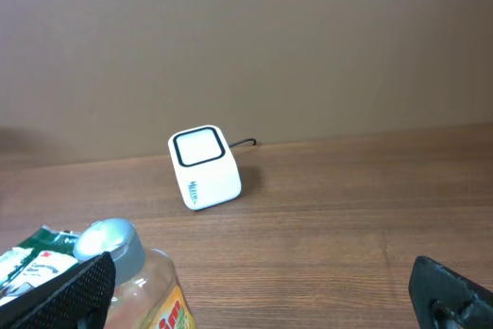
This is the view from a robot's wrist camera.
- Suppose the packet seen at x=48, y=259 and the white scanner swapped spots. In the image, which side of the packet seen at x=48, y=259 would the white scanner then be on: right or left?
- Left.
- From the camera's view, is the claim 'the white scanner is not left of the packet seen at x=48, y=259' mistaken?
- No.
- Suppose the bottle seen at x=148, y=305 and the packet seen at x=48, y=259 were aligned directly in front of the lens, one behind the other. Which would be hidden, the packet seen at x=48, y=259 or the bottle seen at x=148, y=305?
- The packet.
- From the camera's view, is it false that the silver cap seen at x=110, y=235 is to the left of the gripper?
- No.
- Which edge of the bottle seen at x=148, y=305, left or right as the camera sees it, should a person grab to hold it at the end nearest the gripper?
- Right.
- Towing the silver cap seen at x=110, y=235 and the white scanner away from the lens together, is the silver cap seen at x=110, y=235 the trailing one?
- Yes.
